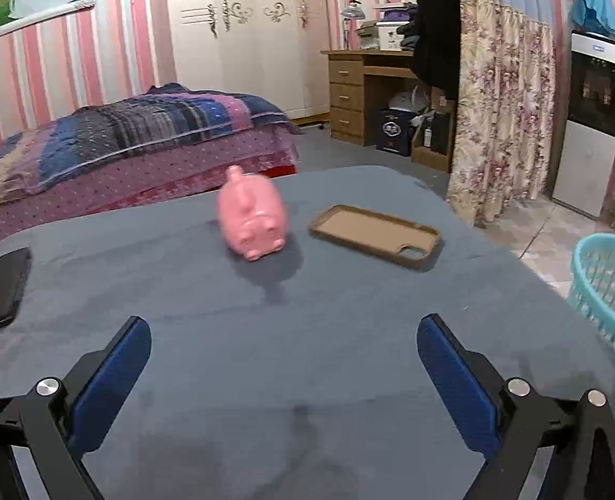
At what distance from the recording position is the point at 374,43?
2193mm

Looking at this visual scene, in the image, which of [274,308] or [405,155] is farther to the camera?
[405,155]

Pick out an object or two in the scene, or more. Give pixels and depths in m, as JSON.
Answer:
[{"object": "grey table", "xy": [230, 420], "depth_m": 0.197}, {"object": "pink piggy bank", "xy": [253, 222], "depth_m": 0.322}]

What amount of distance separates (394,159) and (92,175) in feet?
5.943

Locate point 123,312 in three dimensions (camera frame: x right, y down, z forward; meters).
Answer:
(-0.178, 0.064, 0.280)

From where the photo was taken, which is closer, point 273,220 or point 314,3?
point 273,220

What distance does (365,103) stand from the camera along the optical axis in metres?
2.184

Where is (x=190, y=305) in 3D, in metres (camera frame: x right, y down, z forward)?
(-0.109, 0.054, 0.292)

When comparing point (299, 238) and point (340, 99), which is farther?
point (340, 99)

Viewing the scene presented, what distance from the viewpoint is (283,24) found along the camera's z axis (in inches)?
94.15

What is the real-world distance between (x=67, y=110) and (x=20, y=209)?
202.9 cm

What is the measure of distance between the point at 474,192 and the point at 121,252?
1.200 meters

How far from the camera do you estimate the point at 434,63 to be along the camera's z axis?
4.743ft

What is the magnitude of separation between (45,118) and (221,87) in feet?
5.334

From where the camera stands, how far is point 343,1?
2.406 meters

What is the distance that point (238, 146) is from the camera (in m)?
1.206

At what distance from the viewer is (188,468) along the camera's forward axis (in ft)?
0.537

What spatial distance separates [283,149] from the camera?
1.315m
